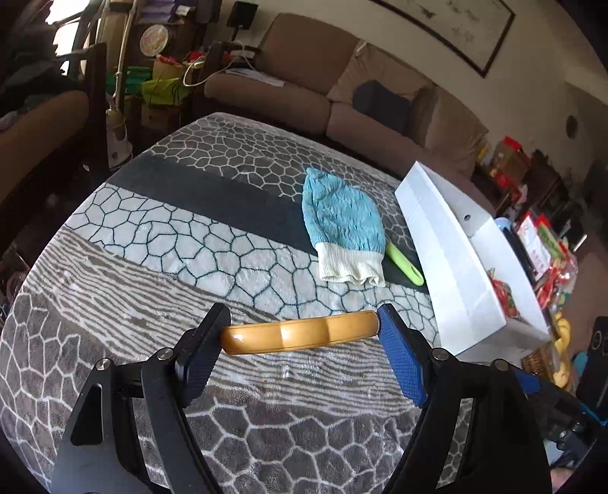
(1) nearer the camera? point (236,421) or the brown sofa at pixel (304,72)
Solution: Point (236,421)
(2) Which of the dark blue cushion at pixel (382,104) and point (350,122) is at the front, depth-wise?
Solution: Point (350,122)
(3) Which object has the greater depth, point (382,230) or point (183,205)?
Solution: Point (382,230)
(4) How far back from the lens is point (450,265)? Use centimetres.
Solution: 28.6 centimetres
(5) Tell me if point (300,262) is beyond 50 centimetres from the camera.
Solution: No
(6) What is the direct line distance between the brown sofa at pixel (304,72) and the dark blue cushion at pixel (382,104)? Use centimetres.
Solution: 51.9 centimetres
